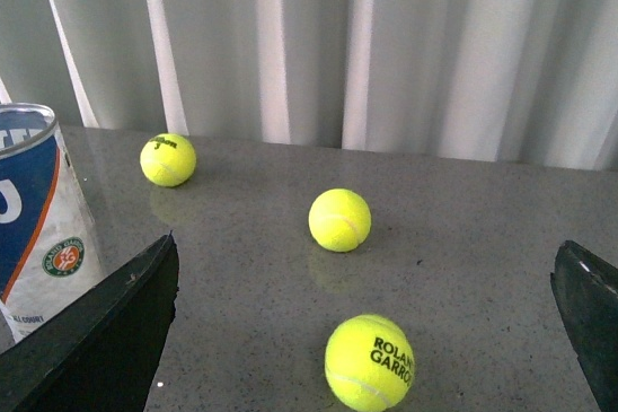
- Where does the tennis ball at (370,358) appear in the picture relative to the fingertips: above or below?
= below
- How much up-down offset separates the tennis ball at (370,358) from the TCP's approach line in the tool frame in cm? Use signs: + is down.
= 20.9
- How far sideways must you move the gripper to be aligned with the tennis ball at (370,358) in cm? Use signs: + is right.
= 2.5
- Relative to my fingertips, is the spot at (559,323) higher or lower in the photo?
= lower
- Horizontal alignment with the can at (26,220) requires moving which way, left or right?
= left
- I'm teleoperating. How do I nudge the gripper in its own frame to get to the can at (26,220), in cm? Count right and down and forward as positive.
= -18.2, 9.7, 12.9
